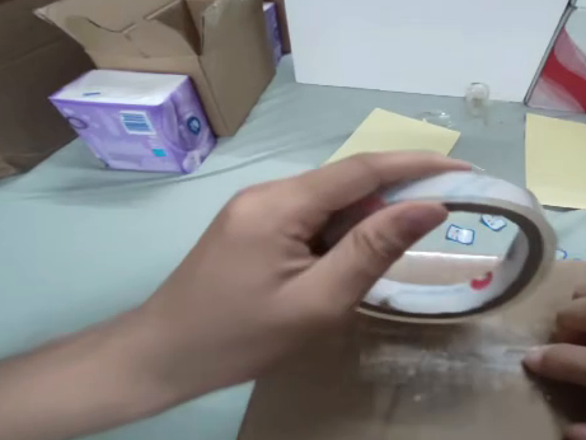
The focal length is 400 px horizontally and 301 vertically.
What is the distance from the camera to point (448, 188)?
0.125 metres

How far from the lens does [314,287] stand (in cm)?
12.6

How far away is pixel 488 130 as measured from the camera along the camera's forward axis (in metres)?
0.458

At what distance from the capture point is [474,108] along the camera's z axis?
19.09 inches

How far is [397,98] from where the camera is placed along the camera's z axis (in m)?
0.533

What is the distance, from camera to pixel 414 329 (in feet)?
0.649

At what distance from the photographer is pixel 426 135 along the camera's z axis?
17.93 inches

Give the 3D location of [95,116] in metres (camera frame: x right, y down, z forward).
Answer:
(-0.176, -0.127, 0.400)

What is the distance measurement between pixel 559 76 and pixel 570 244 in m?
0.300

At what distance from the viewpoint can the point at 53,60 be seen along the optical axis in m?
0.458

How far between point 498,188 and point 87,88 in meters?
0.406

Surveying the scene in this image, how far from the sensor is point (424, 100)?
52.6 centimetres

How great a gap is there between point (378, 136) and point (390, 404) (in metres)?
0.364

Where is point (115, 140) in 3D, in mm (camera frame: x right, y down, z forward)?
(-169, -106, 431)

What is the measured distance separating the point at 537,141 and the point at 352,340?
1.360ft

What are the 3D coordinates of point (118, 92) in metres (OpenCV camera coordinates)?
(-0.157, -0.155, 0.389)
